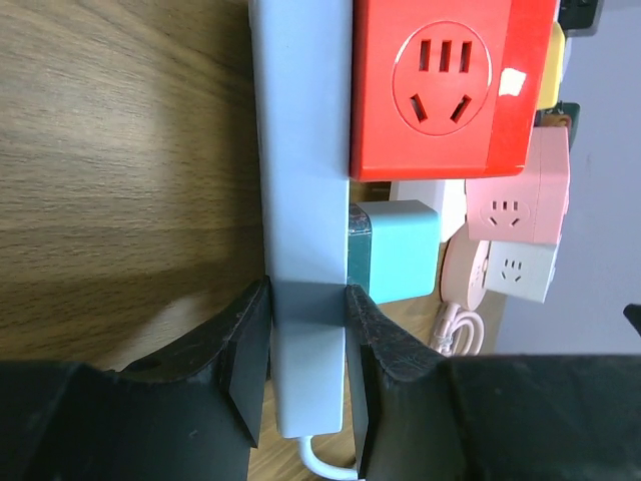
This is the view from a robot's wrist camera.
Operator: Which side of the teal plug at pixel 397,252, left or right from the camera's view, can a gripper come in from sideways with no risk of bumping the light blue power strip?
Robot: right
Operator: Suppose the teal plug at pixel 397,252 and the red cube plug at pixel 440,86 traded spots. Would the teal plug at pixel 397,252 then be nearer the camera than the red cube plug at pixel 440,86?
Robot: yes
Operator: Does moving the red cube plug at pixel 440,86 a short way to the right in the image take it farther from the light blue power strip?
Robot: yes
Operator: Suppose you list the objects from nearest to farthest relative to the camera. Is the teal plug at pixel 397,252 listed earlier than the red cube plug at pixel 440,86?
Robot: no
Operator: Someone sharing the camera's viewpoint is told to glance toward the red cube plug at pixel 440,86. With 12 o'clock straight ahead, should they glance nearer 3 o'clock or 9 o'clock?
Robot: 3 o'clock
